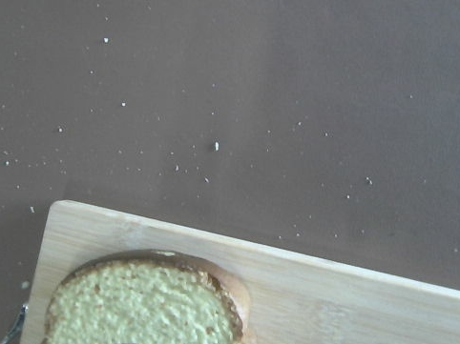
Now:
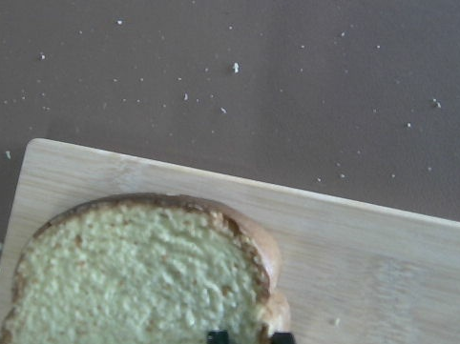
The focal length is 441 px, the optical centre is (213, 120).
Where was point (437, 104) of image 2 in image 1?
[369, 181]
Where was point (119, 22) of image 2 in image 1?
[123, 104]
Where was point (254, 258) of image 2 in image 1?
[231, 307]
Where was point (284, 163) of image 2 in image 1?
[254, 224]
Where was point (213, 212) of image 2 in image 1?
[200, 272]
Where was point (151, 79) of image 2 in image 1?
[149, 152]
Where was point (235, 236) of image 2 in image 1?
[217, 291]
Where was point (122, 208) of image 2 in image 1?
[131, 265]
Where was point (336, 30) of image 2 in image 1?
[294, 120]
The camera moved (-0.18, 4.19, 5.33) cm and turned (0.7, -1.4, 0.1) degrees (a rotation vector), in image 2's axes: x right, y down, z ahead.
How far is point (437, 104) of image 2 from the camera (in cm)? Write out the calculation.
In image 1: (369, 181)
Lens distortion: small
With the camera's turn undone = (369, 181) rotated by (-0.7, 1.4, -0.1) degrees = (382, 187)
Disparity in y = 187 − 104 = 83 px
Pixels from centre = 187 − 120 = 67 px
Depth = (focal length × move down − pixels from centre × move ahead) ÷ disparity = (441 × 4.19 − 67 × 5.33) ÷ 83 = (1847.79 − 357.11) ÷ 83 = 1490.68 ÷ 83 = 18.0 cm
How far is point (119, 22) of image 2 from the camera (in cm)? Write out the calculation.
In image 1: (123, 104)
Lens distortion: small
With the camera's turn undone = (123, 104) rotated by (-0.7, 1.4, -0.1) degrees = (134, 110)
Disparity in y = 110 − 22 = 88 px
Pixels from centre = 110 − 120 = -10 px
Depth = (focal length × move down − pixels from centre × move ahead) ÷ disparity = (441 × 4.19 − (-10) × 5.33) ÷ 88 = (1847.79 − (-53.3)) ÷ 88 = 1901.09 ÷ 88 = 21.6 cm
